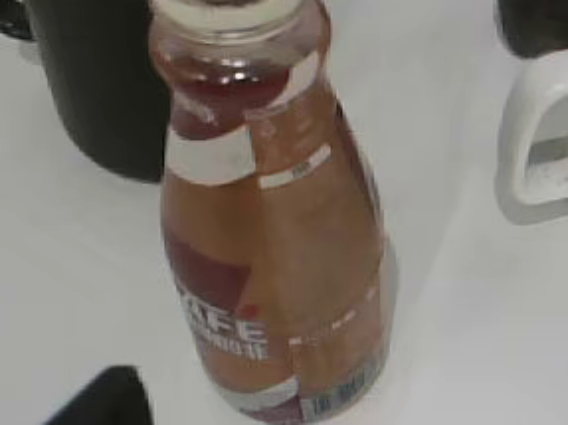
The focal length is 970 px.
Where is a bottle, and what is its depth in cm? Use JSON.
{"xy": [272, 204], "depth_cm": 20.8}
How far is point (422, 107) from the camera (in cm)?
35.3
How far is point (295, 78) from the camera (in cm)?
18.9
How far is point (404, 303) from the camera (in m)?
0.303
